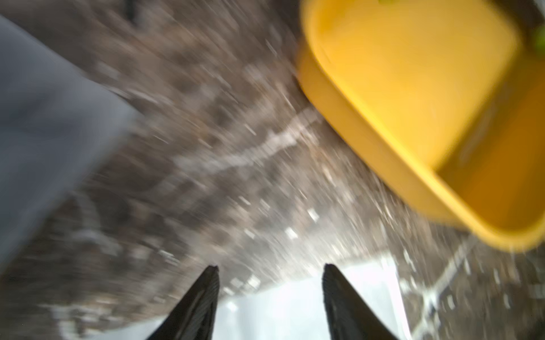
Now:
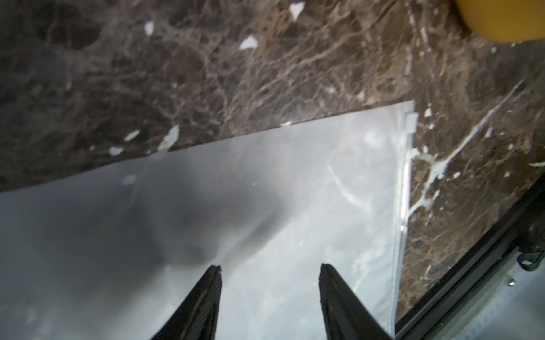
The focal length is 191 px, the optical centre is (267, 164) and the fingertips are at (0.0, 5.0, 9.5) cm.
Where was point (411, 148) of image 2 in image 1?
[400, 283]
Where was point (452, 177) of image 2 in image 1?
[448, 308]
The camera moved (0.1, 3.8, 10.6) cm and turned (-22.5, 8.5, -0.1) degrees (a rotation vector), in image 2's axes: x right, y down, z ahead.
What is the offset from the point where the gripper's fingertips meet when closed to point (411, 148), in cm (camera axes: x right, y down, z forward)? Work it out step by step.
Same point in image 1: (400, 283)
Lens distortion: small
With the camera's turn undone = (400, 283) rotated by (22.5, -8.5, 0.1) degrees = (347, 191)
Parallax in x = 347 - 411 = -64 px
Pixels from centre = 347 - 267 = 80 px
Depth = (focal length × move right - pixels from centre × move ahead) / parallax = (191 × 0.1 - 80 × 10.6) / (-64) = (19.1 - 848) / (-64) = -828.9 / (-64) = 13.0 cm
Right of the camera = (x - centre x) × depth / focal length = (411 - 267) × 13.0 / 191 = 9.8 cm
Down from the camera = (y - centre y) × depth / focal length = (148 - 164) × 13.0 / 191 = -1.1 cm
Offset = (right, down, depth) - fingertips = (9.8, -1.1, 13.0) - (0.0, 5.0, 9.5) = (9.8, -6.1, 3.5) cm
Would the fingertips close on that exact spot? no
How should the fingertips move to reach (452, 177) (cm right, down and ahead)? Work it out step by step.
Same point in image 1: (448, 308)
Lens distortion: small
With the camera's turn undone = (448, 308) rotated by (22.5, -8.5, 0.1) degrees = (377, 205)
Parallax in x = 377 - 452 = -75 px
Pixels from centre = 377 - 267 = 110 px
Depth = (focal length × move right - pixels from centre × move ahead) / parallax = (191 × 0.1 - 110 × 10.6) / (-75) = (19.1 - 1166) / (-75) = -1146.9 / (-75) = 15.3 cm
Right of the camera = (x - centre x) × depth / focal length = (452 - 267) × 15.3 / 191 = 14.8 cm
Down from the camera = (y - centre y) × depth / focal length = (177 - 164) × 15.3 / 191 = 1.0 cm
Offset = (right, down, depth) - fingertips = (14.8, 1.0, 15.3) - (0.0, 5.0, 9.5) = (14.8, -4.0, 5.8) cm
Would the fingertips close on that exact spot? no
